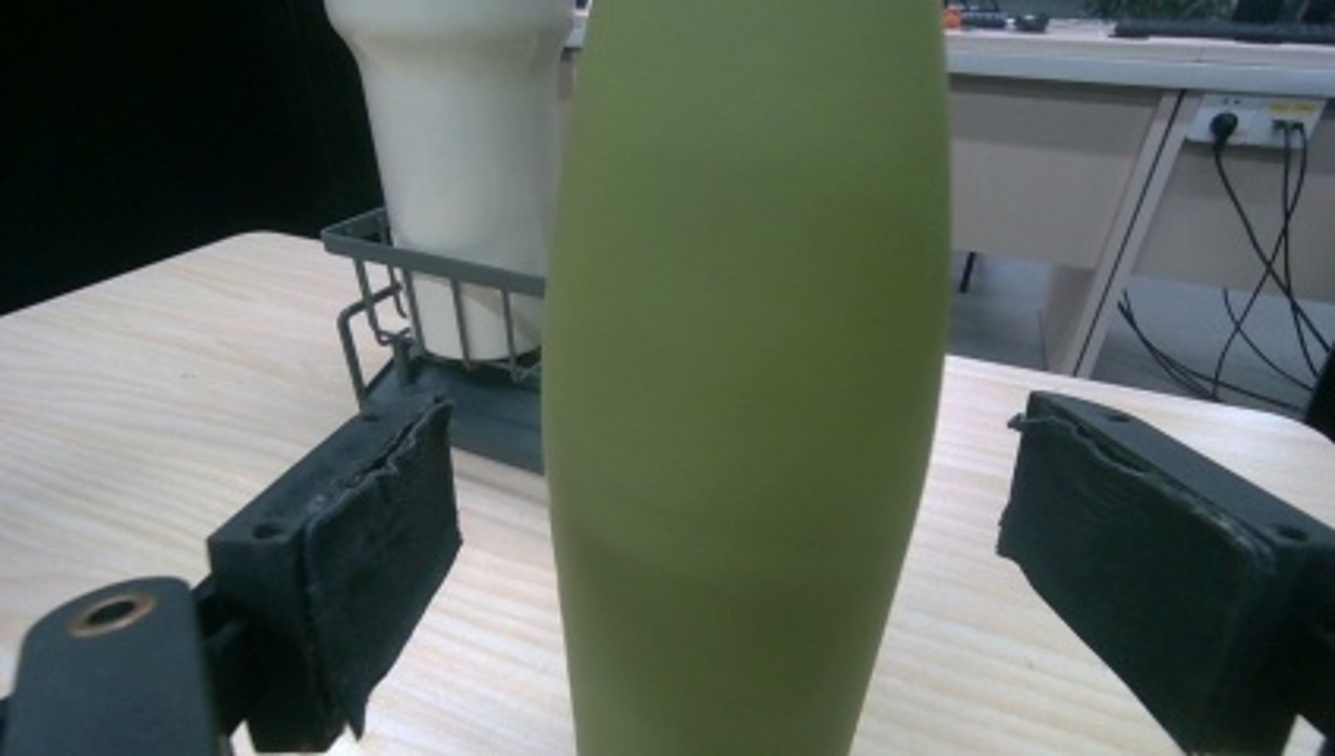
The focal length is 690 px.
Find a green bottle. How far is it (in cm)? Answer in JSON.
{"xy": [744, 351], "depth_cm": 8.7}
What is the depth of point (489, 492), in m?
0.318
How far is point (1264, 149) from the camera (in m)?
1.191
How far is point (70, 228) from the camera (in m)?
0.943
